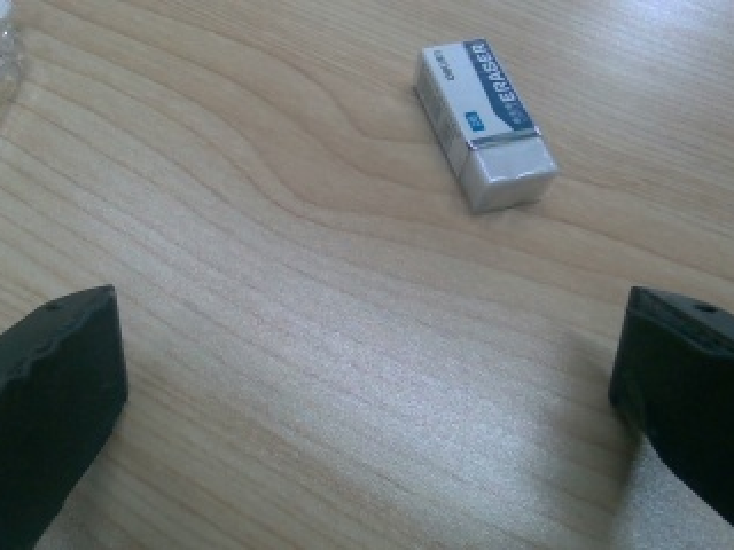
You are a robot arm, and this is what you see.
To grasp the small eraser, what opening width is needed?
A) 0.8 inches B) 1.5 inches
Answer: A
